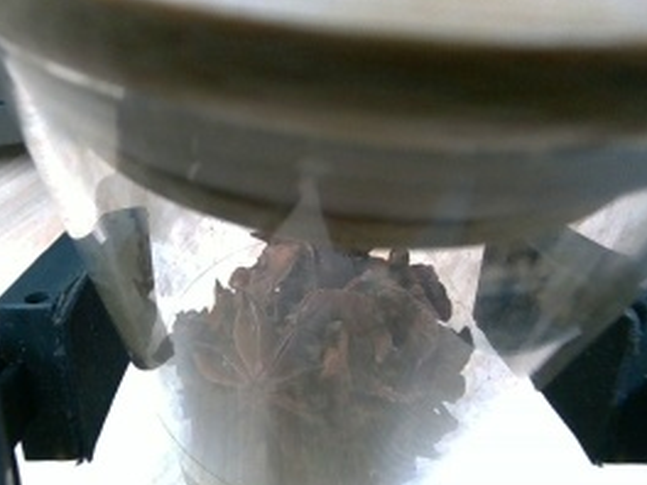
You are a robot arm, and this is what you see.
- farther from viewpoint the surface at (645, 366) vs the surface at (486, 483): the surface at (486, 483)
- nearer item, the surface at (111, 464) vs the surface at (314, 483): the surface at (314, 483)
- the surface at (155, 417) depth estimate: 17.5 centimeters
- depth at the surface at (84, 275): 7.9 centimeters
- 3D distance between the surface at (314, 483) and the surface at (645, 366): 5.2 centimeters
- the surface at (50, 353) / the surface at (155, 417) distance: 11.4 centimeters
